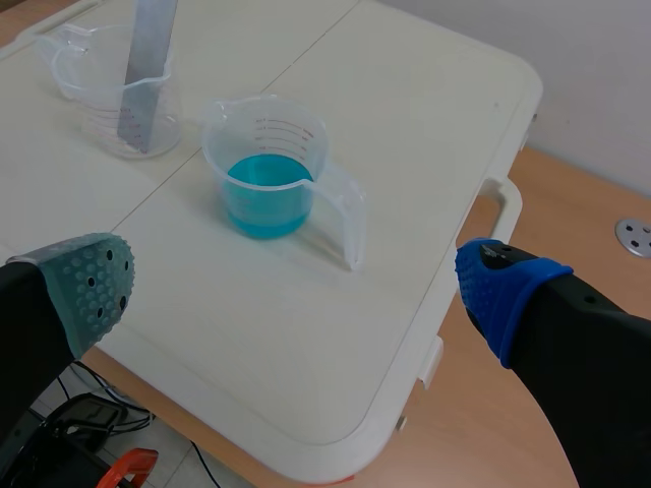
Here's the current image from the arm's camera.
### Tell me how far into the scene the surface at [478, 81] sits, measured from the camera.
0.485 metres

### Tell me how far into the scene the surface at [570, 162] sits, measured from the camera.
0.756 metres

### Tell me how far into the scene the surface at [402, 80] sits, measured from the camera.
0.473 metres

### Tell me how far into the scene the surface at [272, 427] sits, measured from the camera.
0.271 metres

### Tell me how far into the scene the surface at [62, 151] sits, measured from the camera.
0.372 metres

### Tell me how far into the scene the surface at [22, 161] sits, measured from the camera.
0.363 metres

